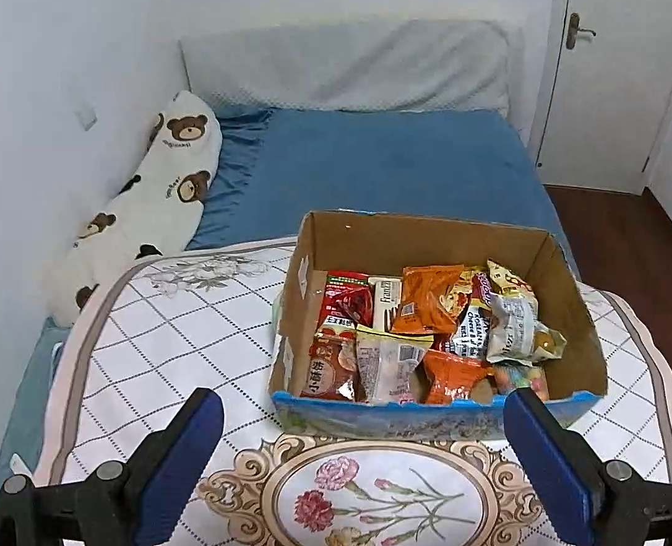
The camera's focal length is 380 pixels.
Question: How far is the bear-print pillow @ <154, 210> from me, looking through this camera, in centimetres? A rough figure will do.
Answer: Roughly 106 cm.

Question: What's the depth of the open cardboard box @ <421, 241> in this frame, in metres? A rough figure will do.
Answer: Its depth is about 0.46 m.

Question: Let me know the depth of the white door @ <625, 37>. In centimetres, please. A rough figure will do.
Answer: Looks like 106 cm.

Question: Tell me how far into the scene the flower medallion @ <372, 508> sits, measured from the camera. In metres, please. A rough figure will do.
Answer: Depth: 0.32 m.

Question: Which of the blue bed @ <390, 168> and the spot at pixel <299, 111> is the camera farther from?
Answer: The spot at pixel <299, 111>, it's more distant.

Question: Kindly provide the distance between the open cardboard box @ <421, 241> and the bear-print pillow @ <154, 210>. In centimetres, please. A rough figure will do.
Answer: Best guess: 90 cm.

